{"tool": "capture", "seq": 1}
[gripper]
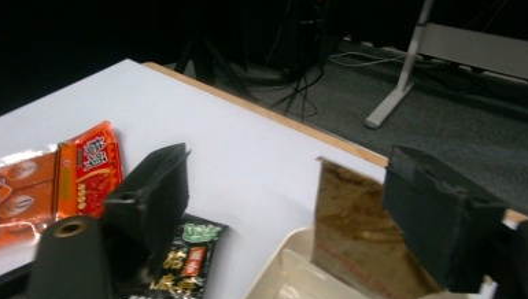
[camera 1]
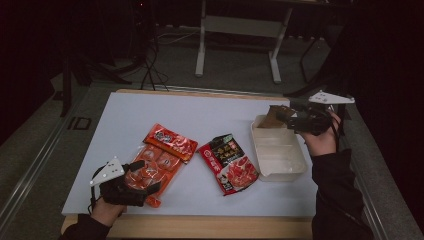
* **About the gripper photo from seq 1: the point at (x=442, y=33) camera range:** 139cm.
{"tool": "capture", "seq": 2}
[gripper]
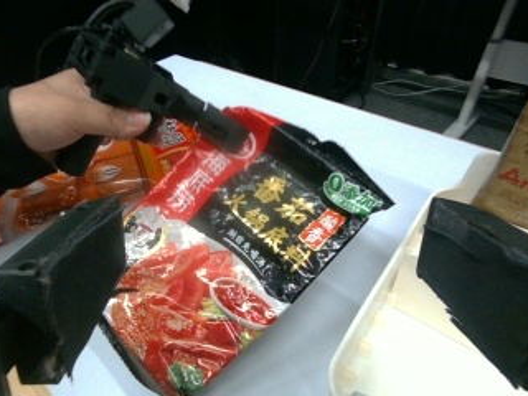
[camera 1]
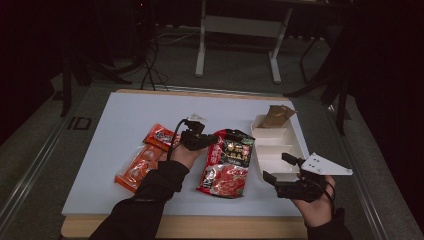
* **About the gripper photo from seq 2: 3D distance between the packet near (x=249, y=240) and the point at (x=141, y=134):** 11cm.
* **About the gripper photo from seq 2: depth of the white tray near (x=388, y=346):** 26cm.
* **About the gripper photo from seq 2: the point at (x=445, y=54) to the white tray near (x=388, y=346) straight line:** 217cm.
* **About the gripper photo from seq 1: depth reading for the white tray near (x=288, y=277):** 30cm.
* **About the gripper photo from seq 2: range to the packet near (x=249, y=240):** 25cm.
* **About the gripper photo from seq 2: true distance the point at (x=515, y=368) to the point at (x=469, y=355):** 23cm.
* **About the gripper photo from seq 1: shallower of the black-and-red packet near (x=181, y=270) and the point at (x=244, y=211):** The black-and-red packet near (x=181, y=270).
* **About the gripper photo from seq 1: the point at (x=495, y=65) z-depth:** 135cm.
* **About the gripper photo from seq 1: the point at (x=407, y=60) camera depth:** 152cm.
